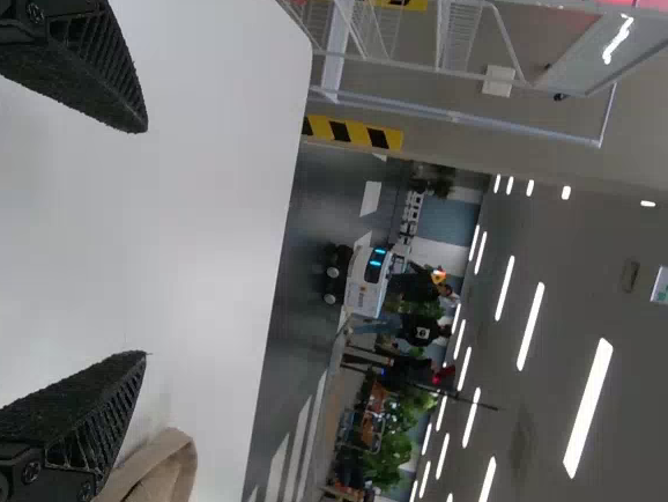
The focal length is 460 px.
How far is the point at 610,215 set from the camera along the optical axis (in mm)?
4424

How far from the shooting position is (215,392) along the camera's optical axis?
0.519 metres

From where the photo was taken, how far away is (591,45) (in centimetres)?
114.2

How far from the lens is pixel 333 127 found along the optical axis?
218.7cm

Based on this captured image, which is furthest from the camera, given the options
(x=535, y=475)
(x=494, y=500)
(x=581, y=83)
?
(x=494, y=500)

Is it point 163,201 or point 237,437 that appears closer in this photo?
point 163,201

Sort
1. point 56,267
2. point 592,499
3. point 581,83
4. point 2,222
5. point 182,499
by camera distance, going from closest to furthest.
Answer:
1. point 2,222
2. point 56,267
3. point 182,499
4. point 581,83
5. point 592,499

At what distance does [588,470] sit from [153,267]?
4.396 meters

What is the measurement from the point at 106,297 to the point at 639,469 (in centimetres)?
380.9

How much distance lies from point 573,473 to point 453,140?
11.193ft

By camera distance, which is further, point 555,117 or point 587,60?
point 555,117

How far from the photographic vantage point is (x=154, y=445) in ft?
1.213

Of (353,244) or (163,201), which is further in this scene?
(353,244)

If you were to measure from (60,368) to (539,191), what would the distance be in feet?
26.164

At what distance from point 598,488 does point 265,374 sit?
270.7cm

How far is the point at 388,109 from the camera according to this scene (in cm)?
203.7

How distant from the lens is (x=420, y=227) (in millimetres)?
11655

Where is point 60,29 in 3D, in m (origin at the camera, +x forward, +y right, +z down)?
(0.112, -0.070, -0.057)

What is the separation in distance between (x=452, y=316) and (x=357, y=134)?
9589mm

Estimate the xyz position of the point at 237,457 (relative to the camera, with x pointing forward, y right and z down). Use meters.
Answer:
(0.663, -0.141, 0.301)

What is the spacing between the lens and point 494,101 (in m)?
2.009

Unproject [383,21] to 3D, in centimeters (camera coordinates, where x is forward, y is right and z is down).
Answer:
(207.8, 22.8, -106.6)

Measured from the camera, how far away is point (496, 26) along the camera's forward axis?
1954 mm
